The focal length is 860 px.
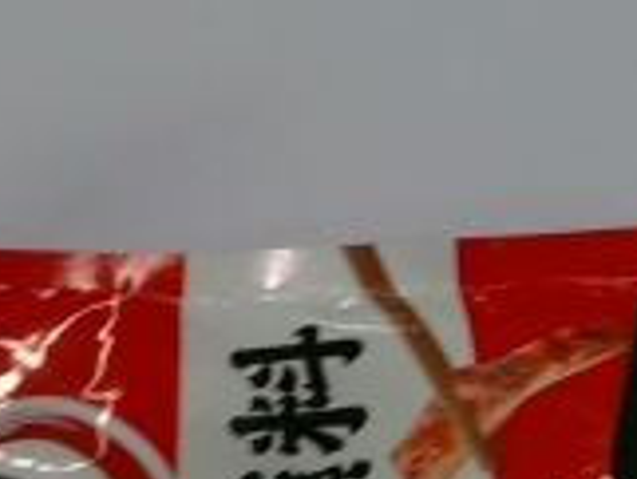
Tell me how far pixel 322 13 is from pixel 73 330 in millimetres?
117

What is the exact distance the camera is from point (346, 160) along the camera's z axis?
8.61 inches

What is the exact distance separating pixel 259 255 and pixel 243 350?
25mm

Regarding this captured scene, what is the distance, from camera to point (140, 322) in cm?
18.7

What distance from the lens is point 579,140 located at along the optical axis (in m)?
0.224

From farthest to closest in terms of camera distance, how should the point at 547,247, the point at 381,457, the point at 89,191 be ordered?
the point at 89,191 → the point at 547,247 → the point at 381,457

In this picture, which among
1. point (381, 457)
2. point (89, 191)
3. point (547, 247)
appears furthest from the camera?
point (89, 191)

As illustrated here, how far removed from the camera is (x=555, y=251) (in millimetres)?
190

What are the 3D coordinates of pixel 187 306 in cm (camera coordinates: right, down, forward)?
(-2.9, 1.5, 19.0)

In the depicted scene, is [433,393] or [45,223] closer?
[433,393]

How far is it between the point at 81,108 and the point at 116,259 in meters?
0.053

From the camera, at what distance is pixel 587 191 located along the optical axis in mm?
215

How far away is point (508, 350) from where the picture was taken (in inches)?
6.97

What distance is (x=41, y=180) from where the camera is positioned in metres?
0.212

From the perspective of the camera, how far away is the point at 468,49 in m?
0.240

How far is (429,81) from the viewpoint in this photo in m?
0.234

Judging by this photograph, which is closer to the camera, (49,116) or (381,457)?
(381,457)

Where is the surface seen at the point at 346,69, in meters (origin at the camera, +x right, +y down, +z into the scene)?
(0.006, -0.045, 0.235)

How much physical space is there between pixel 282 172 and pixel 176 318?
0.049 m

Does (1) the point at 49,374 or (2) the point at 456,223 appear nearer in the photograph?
(1) the point at 49,374

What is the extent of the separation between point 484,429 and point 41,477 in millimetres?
88

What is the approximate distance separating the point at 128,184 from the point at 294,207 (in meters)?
0.042

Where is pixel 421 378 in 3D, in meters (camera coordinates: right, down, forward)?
(0.019, 0.027, 0.175)
